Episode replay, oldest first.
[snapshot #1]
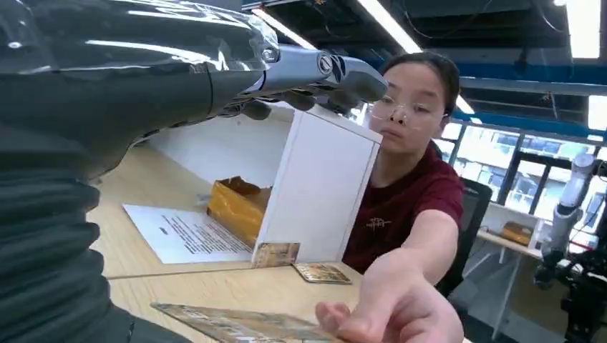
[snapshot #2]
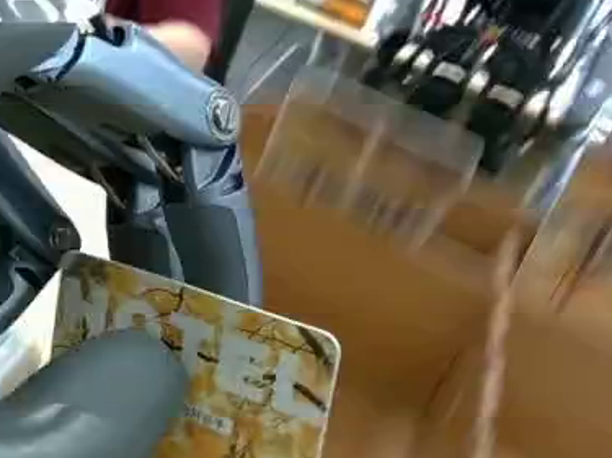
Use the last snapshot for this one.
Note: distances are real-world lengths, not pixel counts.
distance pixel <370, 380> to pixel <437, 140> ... 4 inches.
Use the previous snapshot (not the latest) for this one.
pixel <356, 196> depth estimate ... 21 inches.
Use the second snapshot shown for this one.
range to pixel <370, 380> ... 11 inches.
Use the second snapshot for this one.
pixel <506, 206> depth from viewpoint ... 11 inches.
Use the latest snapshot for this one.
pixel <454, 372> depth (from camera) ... 10 inches.
